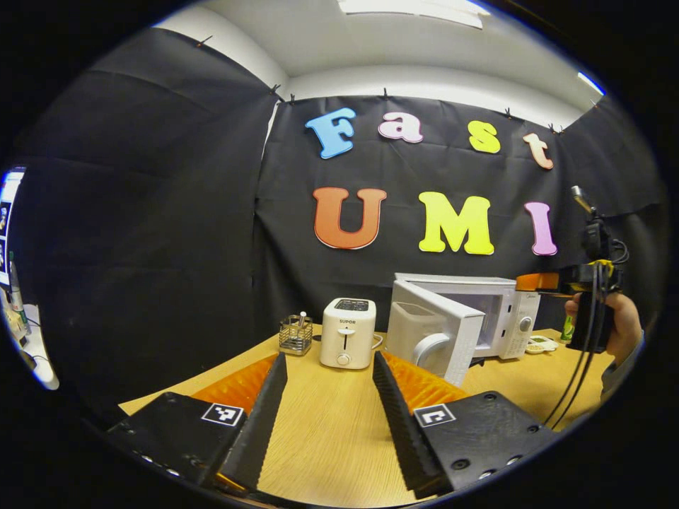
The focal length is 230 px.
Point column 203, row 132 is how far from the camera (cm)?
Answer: 67.6 centimetres
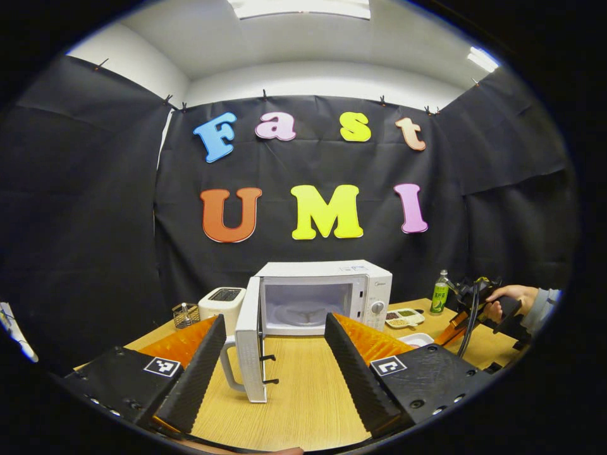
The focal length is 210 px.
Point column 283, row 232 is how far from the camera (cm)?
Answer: 99.4 centimetres
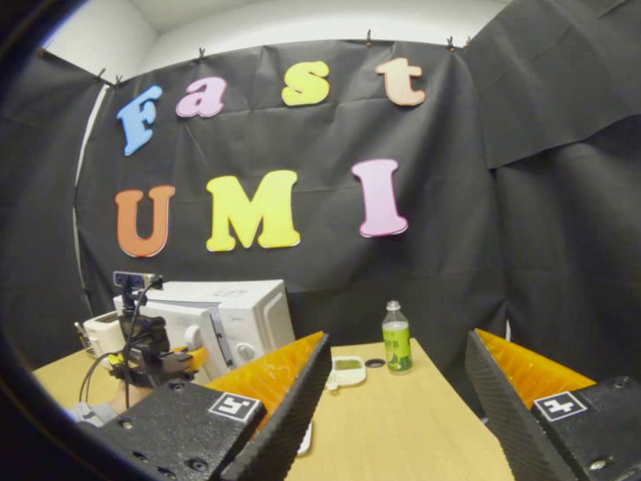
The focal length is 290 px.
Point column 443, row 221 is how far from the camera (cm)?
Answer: 89.2 centimetres
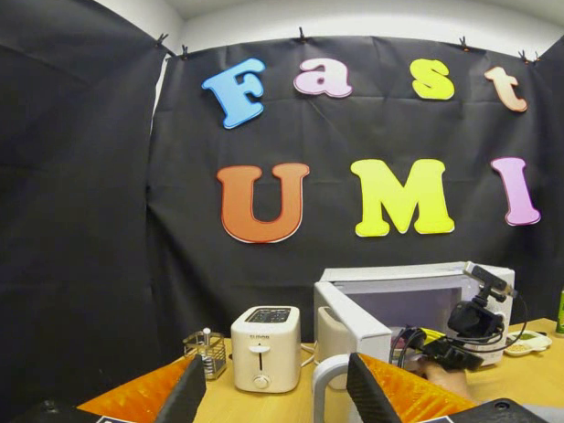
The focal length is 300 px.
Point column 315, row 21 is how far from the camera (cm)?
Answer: 122.1 centimetres
